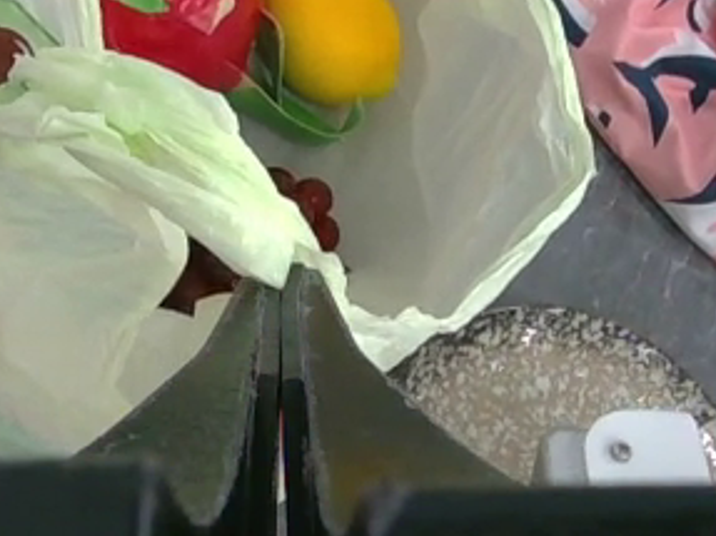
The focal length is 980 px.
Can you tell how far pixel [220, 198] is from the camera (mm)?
142
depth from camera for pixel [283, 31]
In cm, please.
48.3
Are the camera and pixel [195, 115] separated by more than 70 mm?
yep
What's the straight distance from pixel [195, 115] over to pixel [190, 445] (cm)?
7.1
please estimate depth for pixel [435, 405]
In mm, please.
498
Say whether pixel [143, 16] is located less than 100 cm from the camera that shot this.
yep
